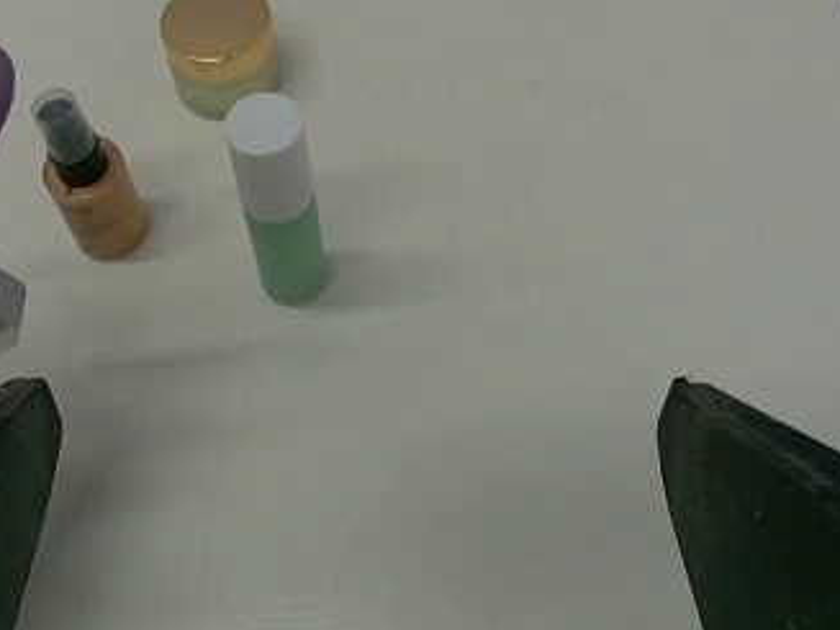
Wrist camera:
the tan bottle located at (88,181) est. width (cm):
3.6
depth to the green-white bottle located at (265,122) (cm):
37.5
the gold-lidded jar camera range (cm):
49.5
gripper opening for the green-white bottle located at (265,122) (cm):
2.8
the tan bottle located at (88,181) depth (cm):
43.8
